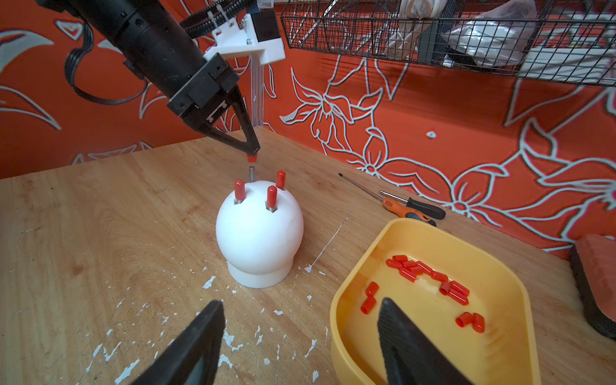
Prompt: In your own frame, how far and which ways do you need to move to touch the yellow plastic tray @ (x=495, y=357) (millimetres)?
Response: 205 millimetres right, then 165 millimetres down, then 69 millimetres forward

